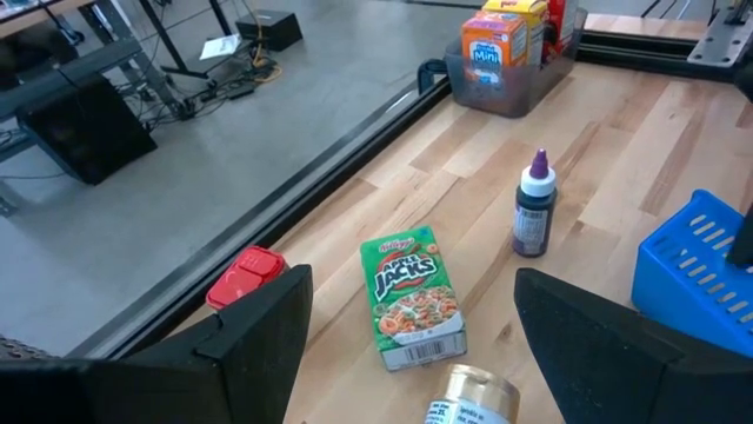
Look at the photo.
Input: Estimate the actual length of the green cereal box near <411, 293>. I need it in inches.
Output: I'd say 4.9 inches.
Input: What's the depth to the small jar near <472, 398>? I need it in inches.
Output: Maybe 9.7 inches.
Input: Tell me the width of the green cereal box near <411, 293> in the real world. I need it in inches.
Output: Roughly 2.9 inches.
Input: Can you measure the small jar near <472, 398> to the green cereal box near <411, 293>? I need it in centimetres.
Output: approx 10.3 centimetres
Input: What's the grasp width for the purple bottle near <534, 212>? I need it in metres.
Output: Just about 0.033 metres.
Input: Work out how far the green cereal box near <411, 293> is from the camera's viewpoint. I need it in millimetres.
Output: It's 330 millimetres away.
